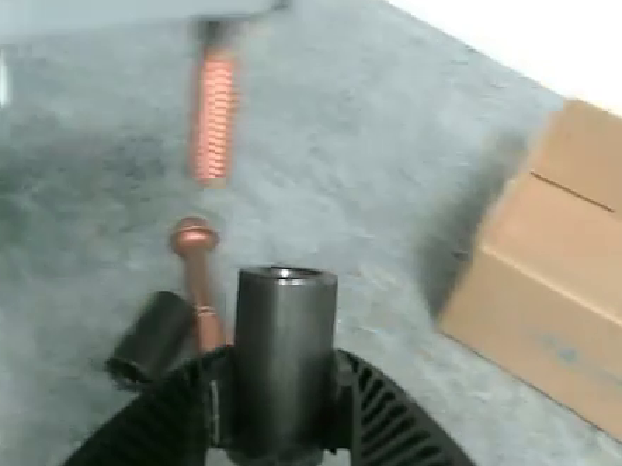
farther from camera: the point at x=208, y=105 or the point at x=354, y=28?
point at x=354, y=28
camera to the dark sleeve at pixel x=282, y=331 distance pls
I need it in inches. Leave out the unit.
4.5
I need to know which of the point at x=243, y=79 and the point at x=384, y=58 is farther from the camera.
point at x=384, y=58
I need to know which of the point at x=299, y=433 and the point at x=101, y=219 is farther from the camera.
point at x=101, y=219
i need the depth for the point at x=486, y=153
I need it in inches. Leave out the unit.
14.7
The point at x=243, y=79 from the dark sleeve at pixel x=282, y=331, distance? I need it in inches. Leave out the unit.
11.3
